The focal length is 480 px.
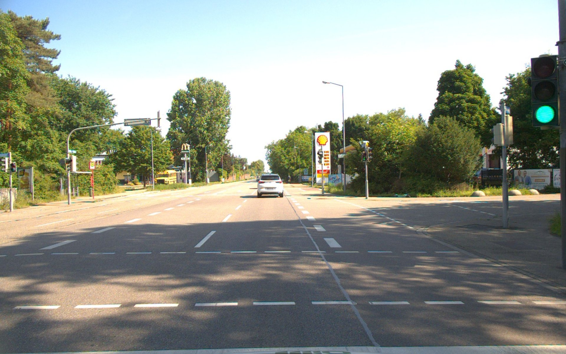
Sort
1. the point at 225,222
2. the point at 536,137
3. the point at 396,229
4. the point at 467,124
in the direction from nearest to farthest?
the point at 396,229, the point at 225,222, the point at 536,137, the point at 467,124

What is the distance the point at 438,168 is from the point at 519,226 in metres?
18.5

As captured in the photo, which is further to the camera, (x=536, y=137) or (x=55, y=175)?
(x=55, y=175)

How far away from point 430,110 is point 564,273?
32639 millimetres

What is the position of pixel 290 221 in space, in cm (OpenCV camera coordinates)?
(11, 153, 1623)

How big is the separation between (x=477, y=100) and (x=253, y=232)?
97.4 ft

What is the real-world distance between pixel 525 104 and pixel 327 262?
31036mm

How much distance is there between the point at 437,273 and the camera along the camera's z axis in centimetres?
769

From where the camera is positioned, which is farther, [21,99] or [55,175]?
[55,175]

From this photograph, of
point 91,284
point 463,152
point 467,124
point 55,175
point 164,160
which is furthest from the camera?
point 164,160

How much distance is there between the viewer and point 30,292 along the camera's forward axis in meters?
6.49

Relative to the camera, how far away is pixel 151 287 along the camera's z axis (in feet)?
22.0

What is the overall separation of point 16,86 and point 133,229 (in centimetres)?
2898

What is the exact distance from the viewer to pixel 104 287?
6.67 metres

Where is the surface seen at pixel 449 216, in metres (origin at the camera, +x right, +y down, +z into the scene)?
(5.92, 1.46, 17.43)

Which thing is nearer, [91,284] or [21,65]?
[91,284]

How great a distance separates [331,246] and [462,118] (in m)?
29.0

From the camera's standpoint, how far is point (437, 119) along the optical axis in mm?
33904

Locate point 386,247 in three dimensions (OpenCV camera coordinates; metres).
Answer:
(2.13, 1.53, 10.31)

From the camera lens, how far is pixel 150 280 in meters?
7.12

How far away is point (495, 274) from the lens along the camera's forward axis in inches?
302

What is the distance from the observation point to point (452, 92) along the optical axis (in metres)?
38.8

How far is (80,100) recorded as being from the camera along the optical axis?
6045 cm
